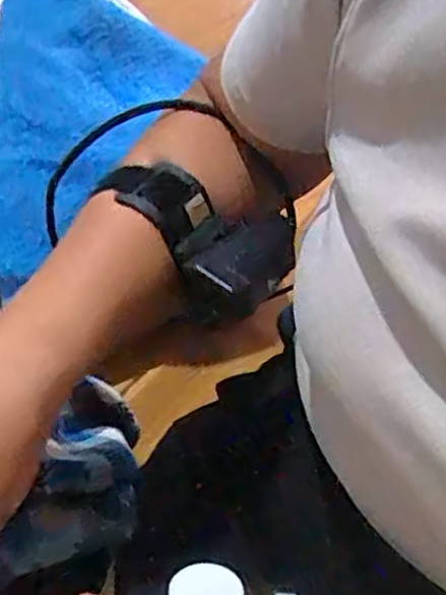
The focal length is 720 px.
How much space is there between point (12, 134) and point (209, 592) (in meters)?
0.35

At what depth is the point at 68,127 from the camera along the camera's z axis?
53.5 cm

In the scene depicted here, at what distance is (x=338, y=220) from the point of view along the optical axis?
0.949 feet

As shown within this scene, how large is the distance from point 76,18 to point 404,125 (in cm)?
38.0

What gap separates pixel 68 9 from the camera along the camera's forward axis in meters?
0.55

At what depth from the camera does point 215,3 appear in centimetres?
103.3

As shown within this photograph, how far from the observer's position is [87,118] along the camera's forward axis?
54.4cm

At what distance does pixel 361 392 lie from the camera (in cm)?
28.3

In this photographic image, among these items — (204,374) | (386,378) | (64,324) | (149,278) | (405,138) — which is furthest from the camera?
(204,374)

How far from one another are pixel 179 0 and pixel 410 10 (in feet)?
2.86

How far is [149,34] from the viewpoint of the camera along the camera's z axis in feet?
1.97

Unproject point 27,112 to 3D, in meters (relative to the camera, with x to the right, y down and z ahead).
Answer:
(-0.142, -0.135, 0.528)

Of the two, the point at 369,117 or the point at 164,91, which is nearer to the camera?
the point at 369,117

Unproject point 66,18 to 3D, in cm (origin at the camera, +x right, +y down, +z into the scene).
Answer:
(-11.7, -20.8, 54.1)

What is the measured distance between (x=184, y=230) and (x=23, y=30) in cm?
27.7

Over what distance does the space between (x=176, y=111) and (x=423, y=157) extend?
183 millimetres

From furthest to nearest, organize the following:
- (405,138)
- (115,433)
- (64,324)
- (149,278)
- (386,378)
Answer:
(115,433)
(149,278)
(64,324)
(386,378)
(405,138)

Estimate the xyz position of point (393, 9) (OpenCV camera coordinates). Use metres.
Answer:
(0.056, -0.094, 0.236)

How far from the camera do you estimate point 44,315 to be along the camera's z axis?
1.015 ft

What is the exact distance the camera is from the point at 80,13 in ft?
1.80

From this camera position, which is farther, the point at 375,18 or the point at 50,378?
the point at 50,378

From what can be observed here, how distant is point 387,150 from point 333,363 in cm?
9.3

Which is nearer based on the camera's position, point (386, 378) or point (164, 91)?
point (386, 378)
